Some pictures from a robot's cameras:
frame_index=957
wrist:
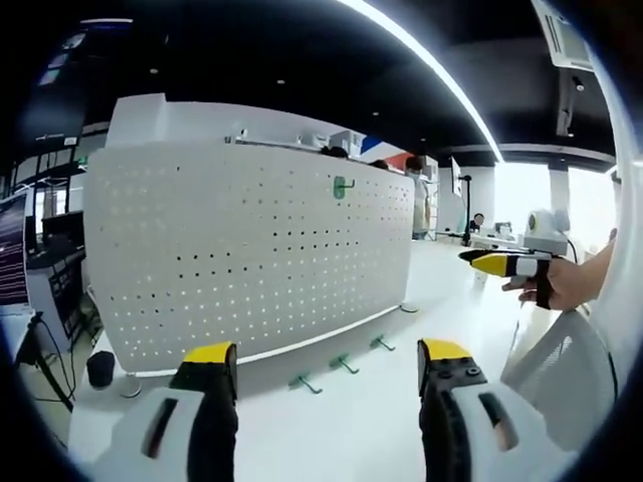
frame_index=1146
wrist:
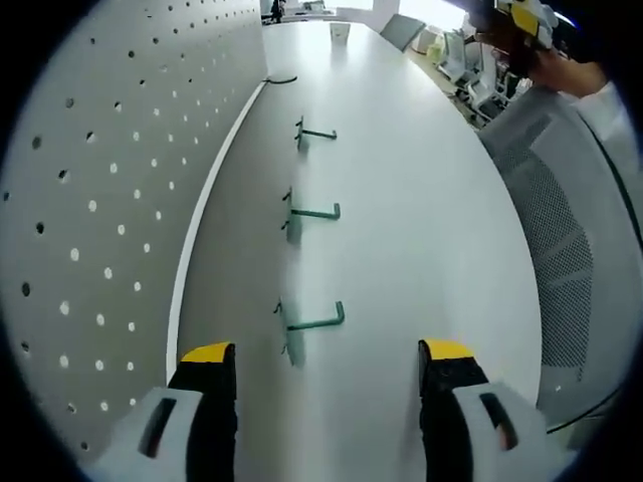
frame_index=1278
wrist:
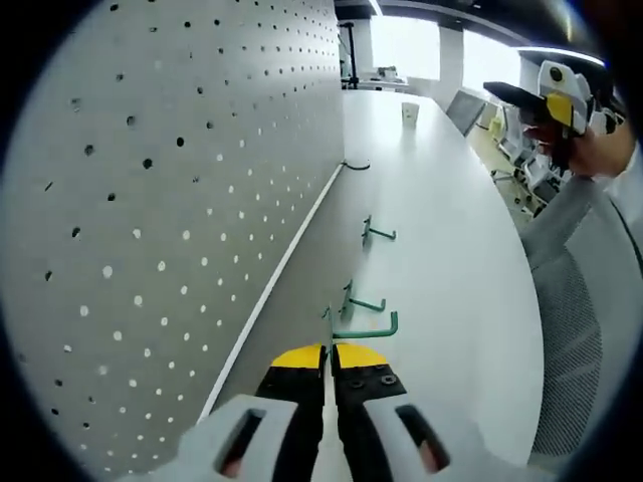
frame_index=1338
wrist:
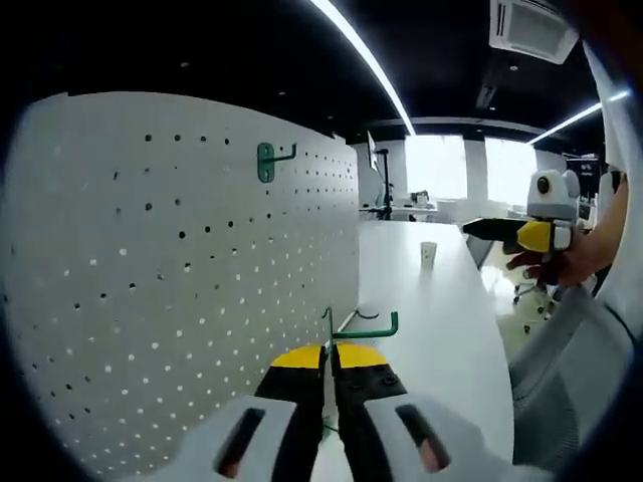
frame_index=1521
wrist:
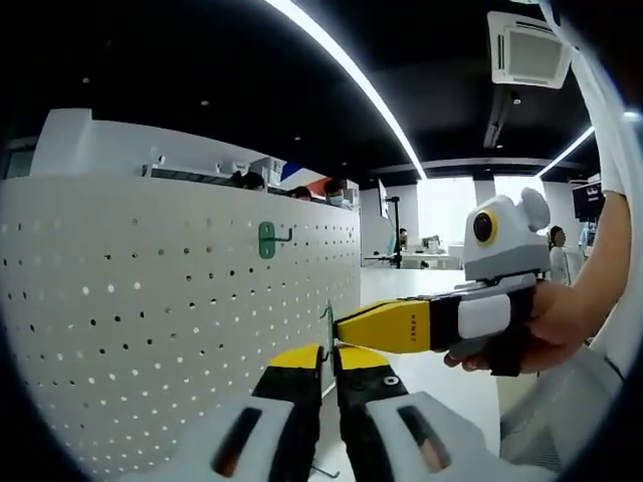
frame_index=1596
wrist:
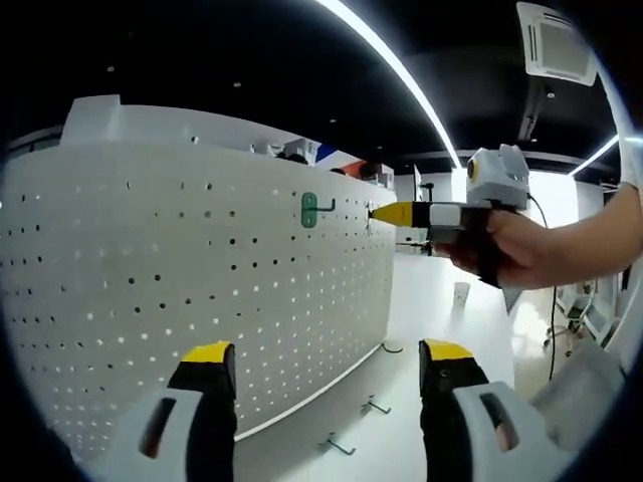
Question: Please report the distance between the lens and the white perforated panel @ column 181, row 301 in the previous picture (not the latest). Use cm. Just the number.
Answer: 15.6

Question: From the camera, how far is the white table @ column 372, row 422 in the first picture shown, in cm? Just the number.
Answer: 20.8

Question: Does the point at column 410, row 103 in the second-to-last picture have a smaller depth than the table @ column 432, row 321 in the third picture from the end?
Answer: No.

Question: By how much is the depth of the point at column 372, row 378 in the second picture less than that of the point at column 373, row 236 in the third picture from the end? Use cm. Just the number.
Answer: 118.6

